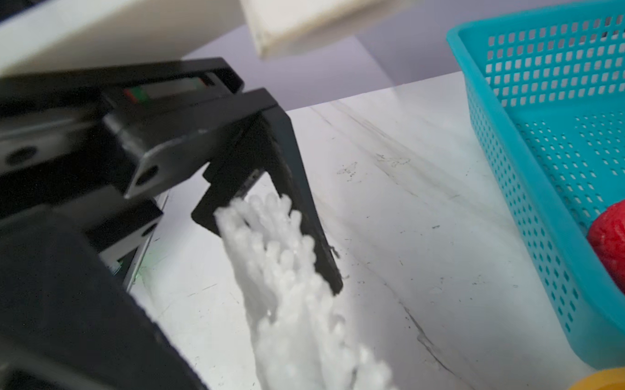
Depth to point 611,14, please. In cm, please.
31.2 centimeters
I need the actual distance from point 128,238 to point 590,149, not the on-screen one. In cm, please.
41.1 centimeters
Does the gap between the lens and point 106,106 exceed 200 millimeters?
no
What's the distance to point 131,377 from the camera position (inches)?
2.5 inches
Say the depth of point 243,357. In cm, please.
24.5 centimeters
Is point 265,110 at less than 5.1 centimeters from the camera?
no
